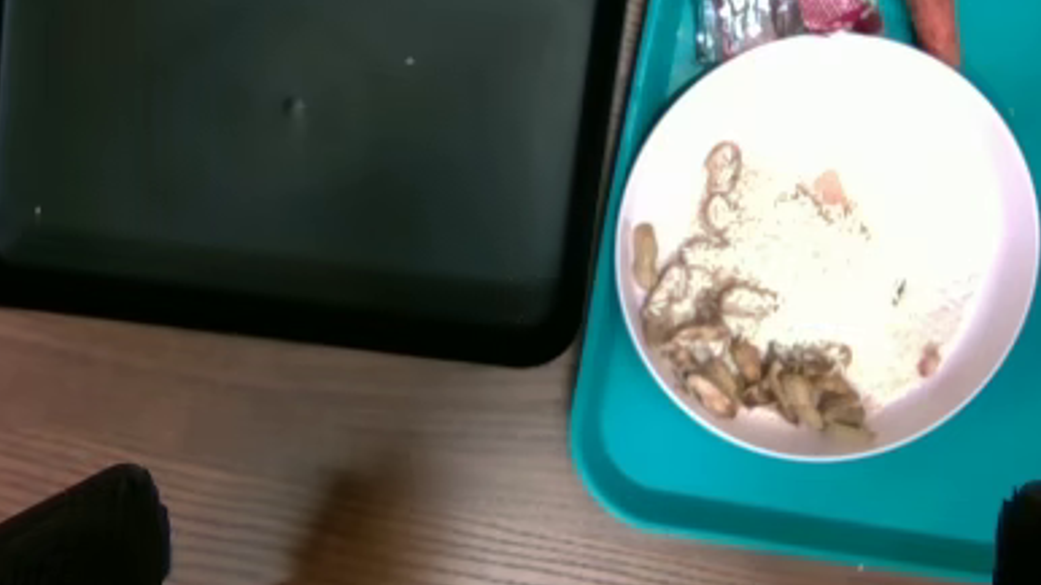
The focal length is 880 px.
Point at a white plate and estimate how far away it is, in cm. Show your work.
Location: (842, 101)
Endpoints: (616, 248), (1036, 248)
Apparent span = 1036 - 616 = 420 px
Physical span ≈ 18.6 cm
Depth = focal length * physical span / apparent span = 880 * 18.6 / 420 = 39.0 cm
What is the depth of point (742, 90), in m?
0.377
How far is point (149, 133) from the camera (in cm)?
37.6
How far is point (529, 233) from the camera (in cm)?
38.9
